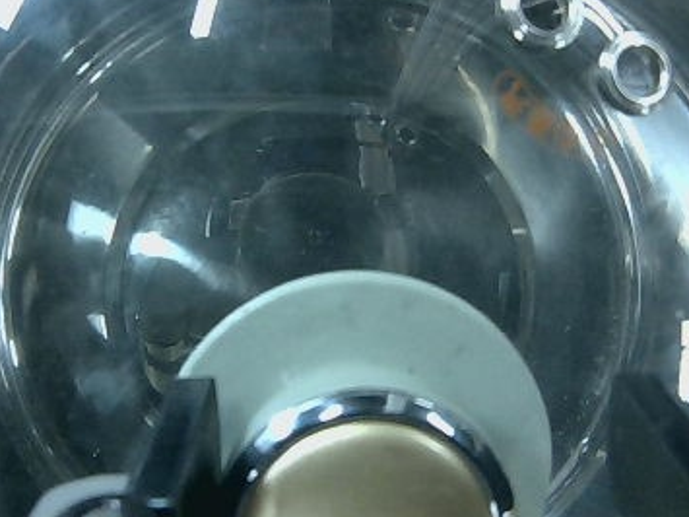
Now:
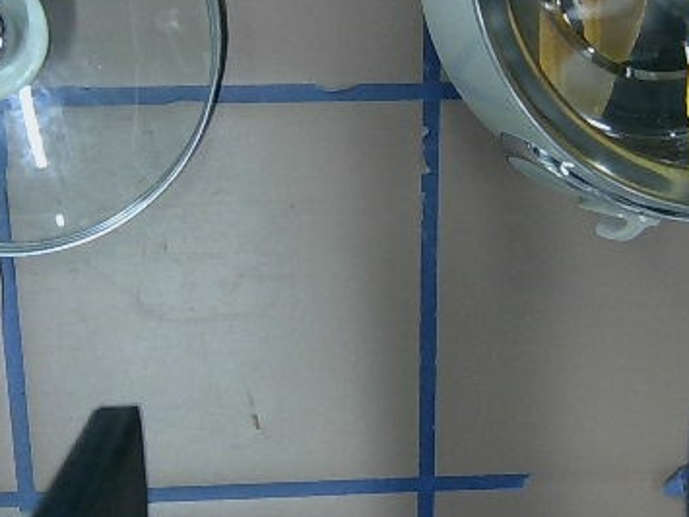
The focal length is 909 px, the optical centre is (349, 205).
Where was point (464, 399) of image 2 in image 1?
out of view
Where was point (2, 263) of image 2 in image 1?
out of view
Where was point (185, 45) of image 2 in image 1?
out of view
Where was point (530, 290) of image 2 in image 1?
out of view
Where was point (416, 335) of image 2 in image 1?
out of view
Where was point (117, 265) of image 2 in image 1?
out of view
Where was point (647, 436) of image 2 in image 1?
out of view
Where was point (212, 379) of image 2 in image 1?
out of view
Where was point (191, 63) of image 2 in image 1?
out of view
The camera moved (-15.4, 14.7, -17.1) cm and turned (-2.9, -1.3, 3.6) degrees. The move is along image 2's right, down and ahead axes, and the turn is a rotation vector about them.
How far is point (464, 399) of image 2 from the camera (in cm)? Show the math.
Same point in image 1: out of view, so can't triangulate
Depth ≈ 54.0 cm
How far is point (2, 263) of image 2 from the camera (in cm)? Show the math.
Same point in image 1: out of view, so can't triangulate
Depth ≈ 51.1 cm
